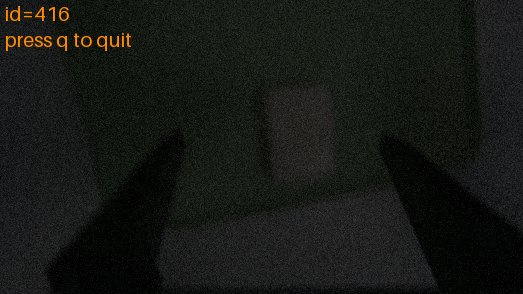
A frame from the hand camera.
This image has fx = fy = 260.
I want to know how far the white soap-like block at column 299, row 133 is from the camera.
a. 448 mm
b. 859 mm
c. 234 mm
c
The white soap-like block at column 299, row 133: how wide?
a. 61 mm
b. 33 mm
a
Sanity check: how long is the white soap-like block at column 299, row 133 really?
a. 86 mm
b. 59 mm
a
